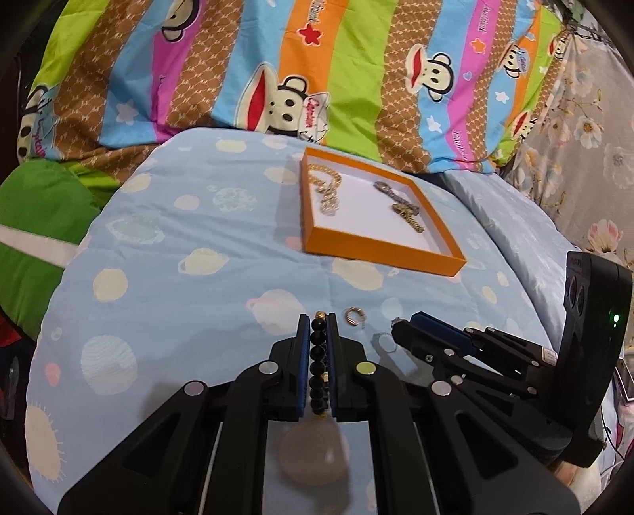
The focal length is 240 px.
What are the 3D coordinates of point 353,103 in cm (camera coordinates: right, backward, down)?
(8.8, -50.5, -37.2)

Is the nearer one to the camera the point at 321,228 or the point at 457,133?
the point at 321,228

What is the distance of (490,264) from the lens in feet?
1.192

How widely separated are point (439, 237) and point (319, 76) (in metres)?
0.448

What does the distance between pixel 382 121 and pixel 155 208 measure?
22.05 inches

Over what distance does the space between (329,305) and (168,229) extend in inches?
6.69

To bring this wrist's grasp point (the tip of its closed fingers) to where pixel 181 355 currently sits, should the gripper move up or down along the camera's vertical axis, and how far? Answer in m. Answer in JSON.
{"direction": "down", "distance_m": 0.032}

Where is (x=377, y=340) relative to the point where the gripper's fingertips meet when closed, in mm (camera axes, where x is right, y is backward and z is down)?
(52, -65, 36)

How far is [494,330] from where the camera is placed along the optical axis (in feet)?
0.514

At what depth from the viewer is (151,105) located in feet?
1.234

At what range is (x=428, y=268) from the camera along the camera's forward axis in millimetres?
272

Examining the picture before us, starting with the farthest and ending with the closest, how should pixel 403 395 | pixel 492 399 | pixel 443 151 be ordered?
pixel 443 151 > pixel 492 399 > pixel 403 395

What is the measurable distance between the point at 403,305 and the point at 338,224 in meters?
0.121

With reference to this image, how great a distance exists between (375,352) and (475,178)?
2.286 feet

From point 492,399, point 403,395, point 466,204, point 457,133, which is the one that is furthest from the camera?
point 457,133

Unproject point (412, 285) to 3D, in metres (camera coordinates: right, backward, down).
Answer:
(0.106, -0.256, 0.031)

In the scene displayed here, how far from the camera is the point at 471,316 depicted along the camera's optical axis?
0.251m

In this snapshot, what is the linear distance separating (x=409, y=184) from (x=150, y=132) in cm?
56.3

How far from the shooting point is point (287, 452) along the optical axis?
0.384ft

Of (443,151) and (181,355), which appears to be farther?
(443,151)

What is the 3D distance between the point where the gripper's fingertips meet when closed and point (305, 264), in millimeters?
105

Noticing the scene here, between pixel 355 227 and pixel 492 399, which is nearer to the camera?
pixel 492 399

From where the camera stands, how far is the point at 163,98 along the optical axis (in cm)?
37.9

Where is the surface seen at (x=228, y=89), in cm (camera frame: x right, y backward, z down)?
(-19.2, -41.5, -36.6)

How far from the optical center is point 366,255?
24.8cm

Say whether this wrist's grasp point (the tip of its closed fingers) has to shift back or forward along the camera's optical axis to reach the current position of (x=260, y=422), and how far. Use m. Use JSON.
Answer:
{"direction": "back", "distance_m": 0.078}

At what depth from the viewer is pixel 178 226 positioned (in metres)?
0.212
